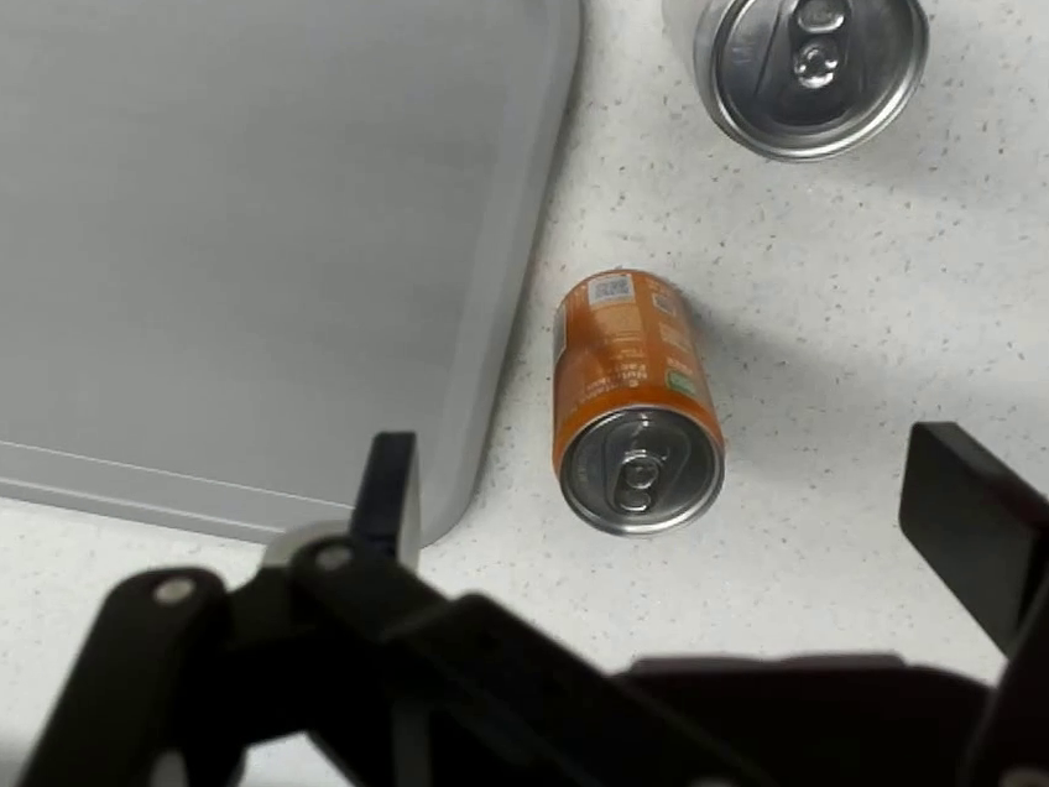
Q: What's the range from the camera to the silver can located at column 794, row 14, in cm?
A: 22.2
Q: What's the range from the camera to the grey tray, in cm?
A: 35.7
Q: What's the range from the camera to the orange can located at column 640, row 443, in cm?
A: 29.2
